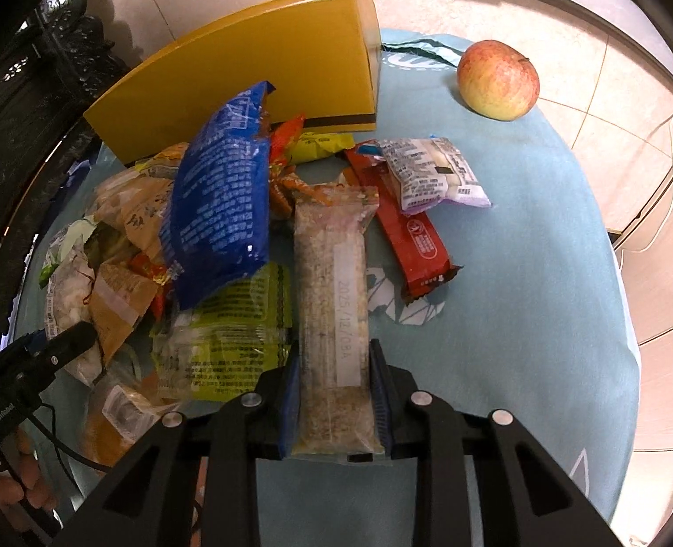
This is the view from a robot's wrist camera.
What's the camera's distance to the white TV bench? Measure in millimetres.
white TV bench not visible
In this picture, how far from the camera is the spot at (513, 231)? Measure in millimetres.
139 millimetres
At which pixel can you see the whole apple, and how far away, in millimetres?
(498, 79), 145 millimetres
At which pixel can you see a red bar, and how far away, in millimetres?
(406, 229), 142 millimetres
